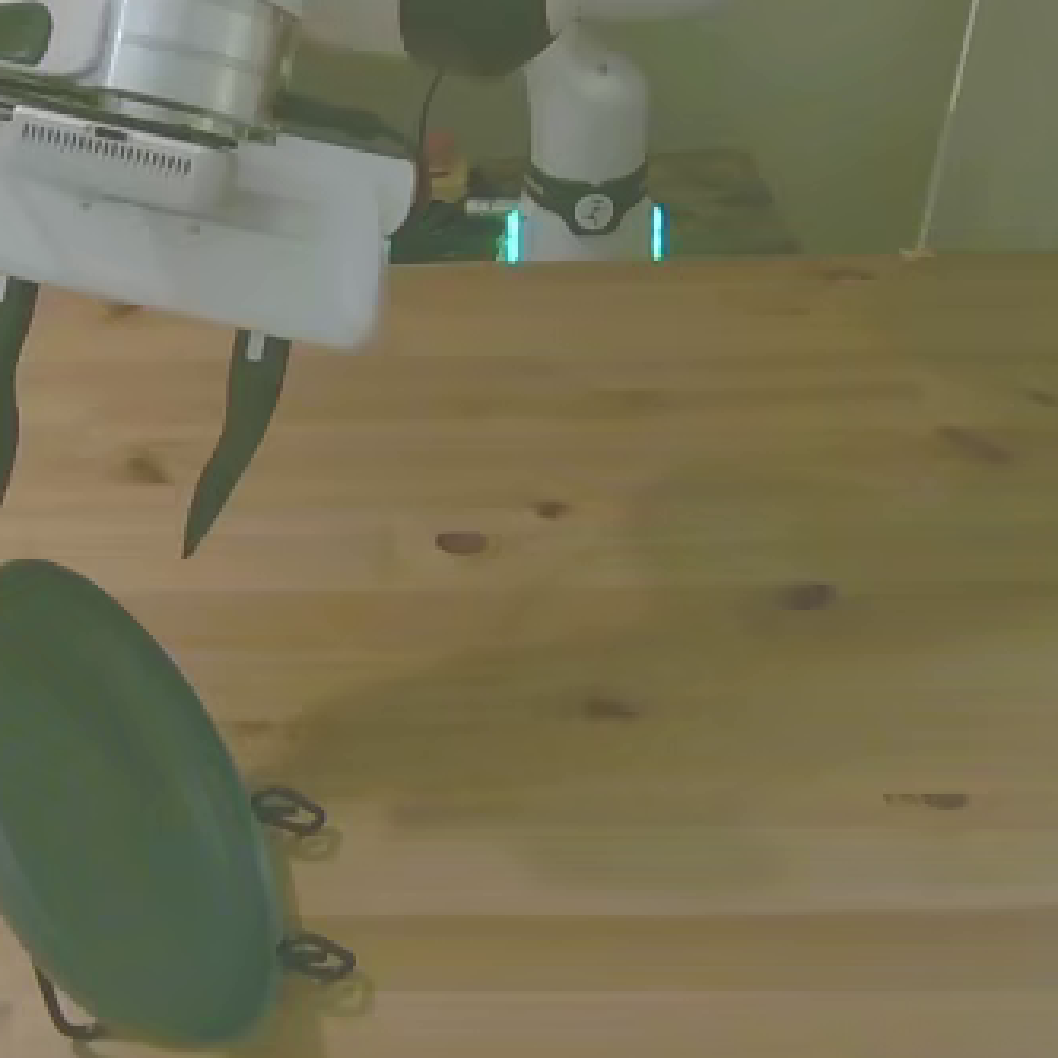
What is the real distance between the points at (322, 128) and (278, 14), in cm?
4.8
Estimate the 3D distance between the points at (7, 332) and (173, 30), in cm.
14.1
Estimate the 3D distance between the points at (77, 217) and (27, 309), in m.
0.045
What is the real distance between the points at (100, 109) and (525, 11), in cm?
17.9
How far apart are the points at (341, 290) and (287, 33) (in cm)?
10.3
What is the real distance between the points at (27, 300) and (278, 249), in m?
0.106
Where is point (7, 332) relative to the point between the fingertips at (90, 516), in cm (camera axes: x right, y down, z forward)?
-3.0, -7.6, -1.3
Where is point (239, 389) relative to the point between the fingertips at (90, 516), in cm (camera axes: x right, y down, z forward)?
6.5, -5.3, -2.0
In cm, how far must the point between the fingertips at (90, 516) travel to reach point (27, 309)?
8.9
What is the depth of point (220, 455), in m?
0.500
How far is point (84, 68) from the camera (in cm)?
46.7
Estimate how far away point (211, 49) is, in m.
0.463
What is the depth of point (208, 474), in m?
0.501
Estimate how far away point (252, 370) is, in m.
0.497
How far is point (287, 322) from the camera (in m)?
0.488
